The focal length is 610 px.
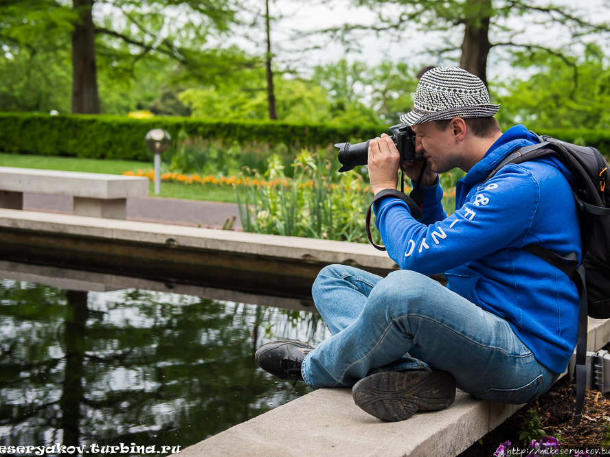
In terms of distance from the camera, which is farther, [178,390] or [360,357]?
[178,390]

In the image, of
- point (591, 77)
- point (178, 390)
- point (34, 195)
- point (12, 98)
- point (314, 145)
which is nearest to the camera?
point (178, 390)

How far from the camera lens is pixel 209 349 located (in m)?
3.06

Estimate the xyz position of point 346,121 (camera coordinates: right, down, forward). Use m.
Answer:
(1.35, -3.50, 19.71)

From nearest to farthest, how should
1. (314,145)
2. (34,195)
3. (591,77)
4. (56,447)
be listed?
1. (56,447)
2. (34,195)
3. (314,145)
4. (591,77)

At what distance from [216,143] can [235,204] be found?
5.46m

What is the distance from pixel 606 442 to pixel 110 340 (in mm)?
2285

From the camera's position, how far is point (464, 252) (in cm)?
167

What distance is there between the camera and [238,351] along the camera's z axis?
3.05 m

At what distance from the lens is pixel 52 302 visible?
12.4ft

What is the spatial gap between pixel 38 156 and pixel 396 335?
58.8 ft

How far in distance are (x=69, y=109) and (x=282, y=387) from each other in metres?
42.1

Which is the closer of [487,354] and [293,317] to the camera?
[487,354]

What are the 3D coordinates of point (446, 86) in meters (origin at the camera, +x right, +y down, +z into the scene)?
(0.42, -0.42, 1.81)

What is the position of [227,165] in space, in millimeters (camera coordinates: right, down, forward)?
(-1458, -1186, 11457)

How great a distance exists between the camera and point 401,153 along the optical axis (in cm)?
200

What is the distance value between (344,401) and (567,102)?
764 inches

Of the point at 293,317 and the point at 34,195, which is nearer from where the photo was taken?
the point at 293,317

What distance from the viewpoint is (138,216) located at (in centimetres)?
714

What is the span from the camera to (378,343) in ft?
5.67

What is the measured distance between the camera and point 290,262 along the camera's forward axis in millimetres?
4208

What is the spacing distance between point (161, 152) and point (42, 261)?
5.38 m

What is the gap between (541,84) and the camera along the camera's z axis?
22150 millimetres
